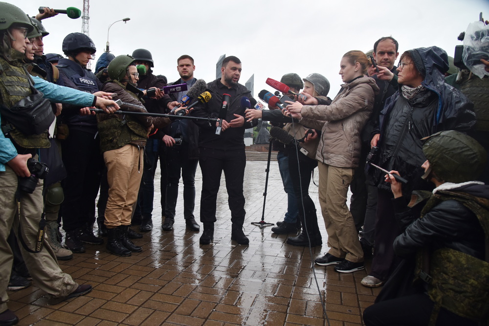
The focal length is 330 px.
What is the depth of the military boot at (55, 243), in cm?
259.1
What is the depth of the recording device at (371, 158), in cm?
235.0
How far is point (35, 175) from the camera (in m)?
1.61
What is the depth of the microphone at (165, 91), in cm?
286.0
